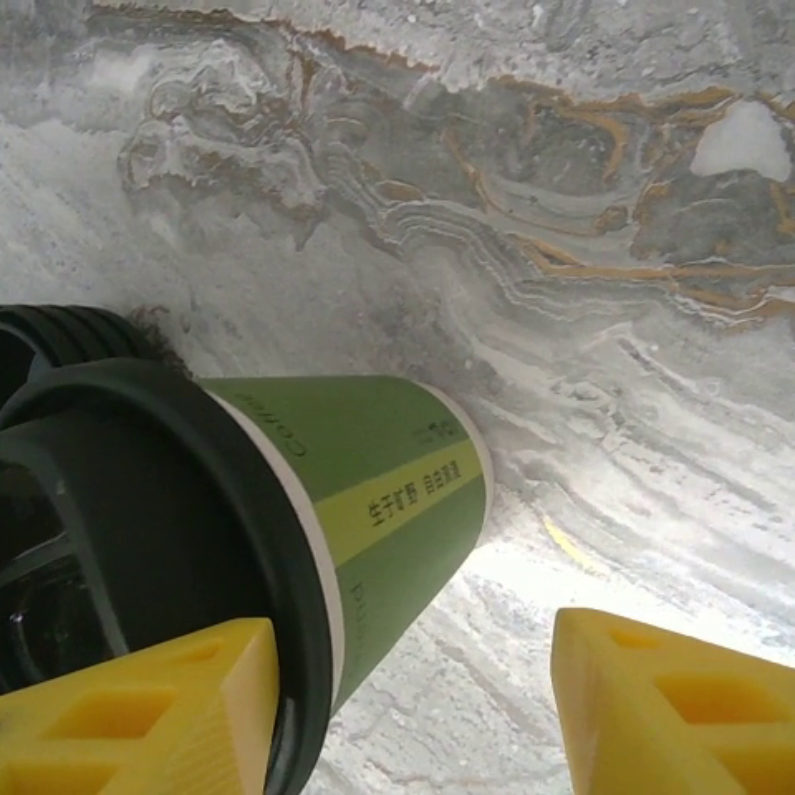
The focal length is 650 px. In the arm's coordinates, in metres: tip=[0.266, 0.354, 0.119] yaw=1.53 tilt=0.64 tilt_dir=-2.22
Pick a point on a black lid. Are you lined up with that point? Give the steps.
Black lid: pixel (115, 512)
Spot straight below the gripper: (602, 494)
Gap right in the picture ≈ -0.031 m
Gap up in the picture ≈ 0.022 m, after correcting for the viewing angle (in raw pixels, the point is below the landing spot)
Picture right, in the arm's axes = (cos(yaw), sin(yaw)) = (cos(1.53), sin(1.53)) = (0.041, 0.999)
Picture up, in the arm's axes = (-sin(yaw), cos(yaw)) = (-0.999, 0.041)
Move = gap right × picture right + gap up × picture up = -0.031 × (0.041, 0.999) + 0.022 × (-0.999, 0.041) = (-0.023, -0.030) m
Target = tip + move = (0.266, 0.354) + (-0.023, -0.030) = (0.243, 0.324) m
Distance to move = √((-0.023)² + (-0.030)²) = 0.038 m
Lined up (within 0.02 m)? 0.038 ≥ 0.02, so no
